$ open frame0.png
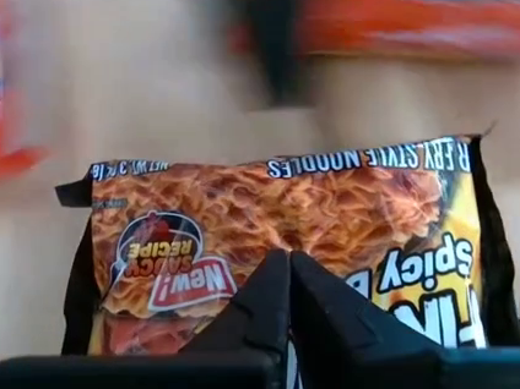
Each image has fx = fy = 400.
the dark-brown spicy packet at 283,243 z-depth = 11.2 centimetres
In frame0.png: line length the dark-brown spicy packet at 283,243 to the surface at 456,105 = 8.9 centimetres
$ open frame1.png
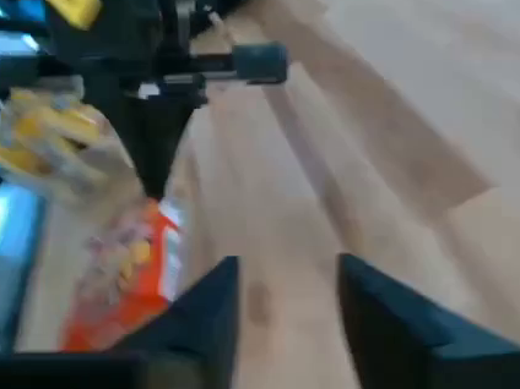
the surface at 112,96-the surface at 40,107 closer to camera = the surface at 112,96
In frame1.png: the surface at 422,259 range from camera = 21.5 centimetres
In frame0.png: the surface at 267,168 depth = 11.9 centimetres
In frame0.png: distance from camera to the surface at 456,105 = 14.9 centimetres
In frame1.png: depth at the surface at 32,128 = 38.1 centimetres
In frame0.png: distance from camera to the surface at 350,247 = 11.0 centimetres
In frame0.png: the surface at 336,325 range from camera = 6.7 centimetres
